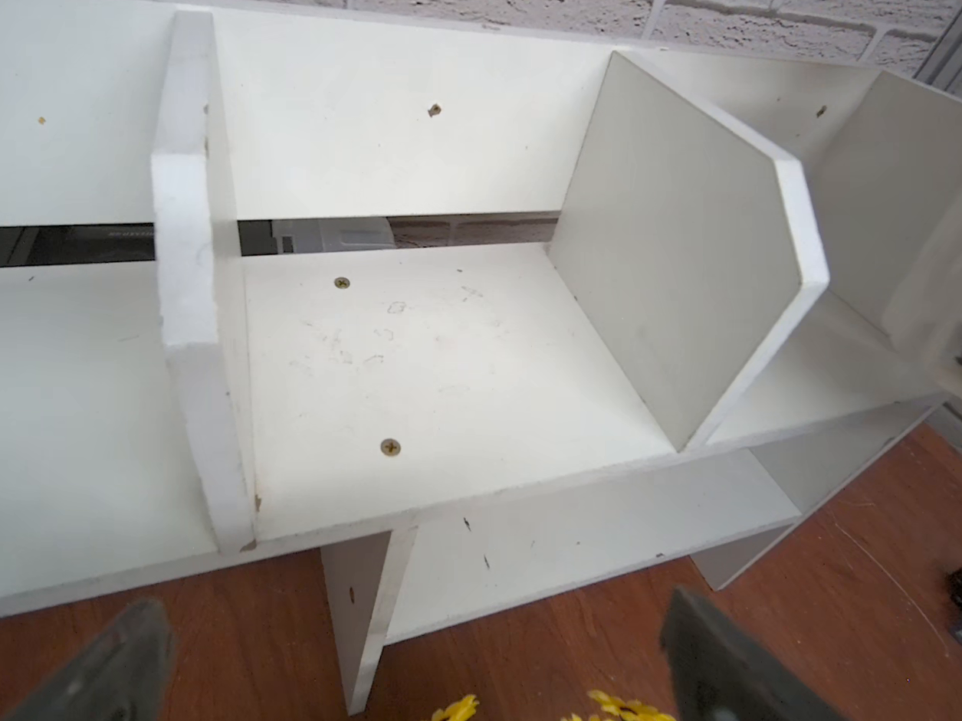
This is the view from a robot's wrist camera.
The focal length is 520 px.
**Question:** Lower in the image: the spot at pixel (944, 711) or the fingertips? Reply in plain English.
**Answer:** The spot at pixel (944, 711) is lower in the image.

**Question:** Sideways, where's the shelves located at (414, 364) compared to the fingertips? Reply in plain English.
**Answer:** 0.5 cm left, approximately.

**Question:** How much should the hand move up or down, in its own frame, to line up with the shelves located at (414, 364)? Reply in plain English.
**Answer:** You'd move 3.7 cm down.

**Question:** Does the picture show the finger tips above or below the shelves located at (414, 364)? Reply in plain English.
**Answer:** In the picture, the finger tips are below the shelves located at (414, 364).

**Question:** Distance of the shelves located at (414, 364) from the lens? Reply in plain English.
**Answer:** Close to 23.2 cm.

